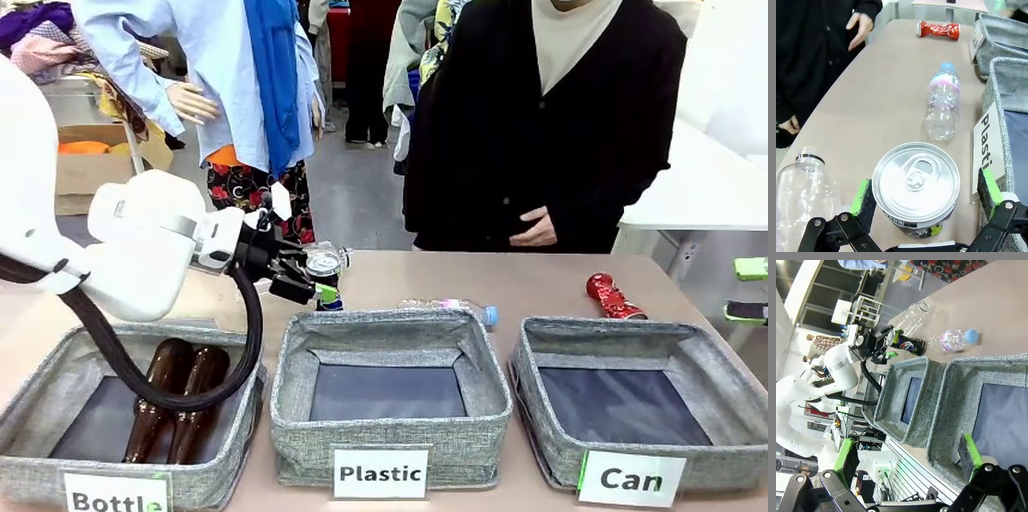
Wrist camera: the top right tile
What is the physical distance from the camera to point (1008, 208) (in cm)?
8.2

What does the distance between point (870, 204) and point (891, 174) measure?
2.9cm

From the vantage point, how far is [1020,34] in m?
0.479

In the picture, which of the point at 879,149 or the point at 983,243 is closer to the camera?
the point at 983,243

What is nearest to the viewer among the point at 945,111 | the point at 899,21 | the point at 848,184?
the point at 848,184

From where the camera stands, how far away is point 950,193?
10.6 cm

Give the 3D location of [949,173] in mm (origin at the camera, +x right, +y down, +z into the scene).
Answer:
(29, 29, 114)

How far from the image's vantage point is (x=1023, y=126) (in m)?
0.282

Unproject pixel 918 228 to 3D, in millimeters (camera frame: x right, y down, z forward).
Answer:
(9, 60, 100)

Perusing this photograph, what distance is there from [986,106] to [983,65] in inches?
5.74

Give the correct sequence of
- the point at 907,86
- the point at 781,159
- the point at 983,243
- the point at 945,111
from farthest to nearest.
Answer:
the point at 781,159, the point at 907,86, the point at 945,111, the point at 983,243

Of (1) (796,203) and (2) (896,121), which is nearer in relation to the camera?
(1) (796,203)

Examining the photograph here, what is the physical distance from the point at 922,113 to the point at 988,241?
10.61 inches

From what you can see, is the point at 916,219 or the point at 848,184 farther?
the point at 848,184

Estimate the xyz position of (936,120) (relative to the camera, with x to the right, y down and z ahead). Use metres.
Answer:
(0.051, -0.008, 0.276)

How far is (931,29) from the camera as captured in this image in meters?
0.505

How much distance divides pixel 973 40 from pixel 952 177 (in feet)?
1.511

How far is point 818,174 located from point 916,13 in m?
3.033

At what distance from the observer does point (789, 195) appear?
181mm

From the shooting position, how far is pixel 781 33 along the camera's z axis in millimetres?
391

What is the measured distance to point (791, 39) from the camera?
0.418 metres

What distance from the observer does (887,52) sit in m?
0.478

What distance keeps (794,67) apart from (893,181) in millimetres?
517
